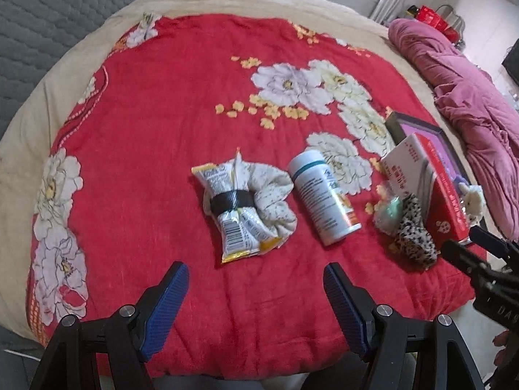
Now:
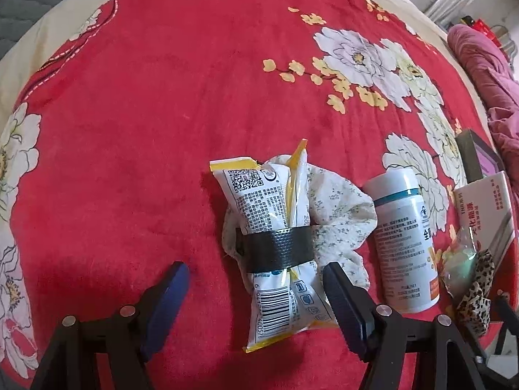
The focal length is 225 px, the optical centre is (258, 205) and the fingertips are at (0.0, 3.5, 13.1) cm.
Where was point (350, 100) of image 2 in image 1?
[277, 119]
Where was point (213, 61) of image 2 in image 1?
[183, 111]
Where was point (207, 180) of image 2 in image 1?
[191, 178]
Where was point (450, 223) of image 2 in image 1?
[377, 184]
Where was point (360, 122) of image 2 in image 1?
[285, 131]
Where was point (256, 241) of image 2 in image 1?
[218, 199]
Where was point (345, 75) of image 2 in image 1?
[274, 102]
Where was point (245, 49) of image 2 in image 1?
[203, 98]
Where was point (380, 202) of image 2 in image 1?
[297, 174]
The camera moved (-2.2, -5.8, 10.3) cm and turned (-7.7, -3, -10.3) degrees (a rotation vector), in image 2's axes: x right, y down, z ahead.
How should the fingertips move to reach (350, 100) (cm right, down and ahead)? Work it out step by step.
In image 1: (277, 119)
Lens distortion: too large to triangulate
Depth by eye ≈ 20.0 cm
Right of the camera ≈ 9.4 cm
Down from the camera ≈ -10.8 cm
Offset = (right, down, depth) - fingertips = (9.4, -10.8, 20.0) - (0.0, 3.5, 13.1) = (9.4, -14.3, 6.9) cm
Is that point where the fingertips would close? no
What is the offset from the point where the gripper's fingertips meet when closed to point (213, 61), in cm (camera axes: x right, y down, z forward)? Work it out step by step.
In image 1: (183, 111)
Lens distortion: too large to triangulate
Depth by eye ≈ 16.7 cm
Right of the camera ≈ -4.0 cm
Down from the camera ≈ -12.8 cm
Offset = (right, down, depth) - fingertips = (-4.0, -12.8, 16.7) - (0.0, 3.5, 13.1) = (-4.0, -16.3, 3.6) cm
Is that point where the fingertips would close? no
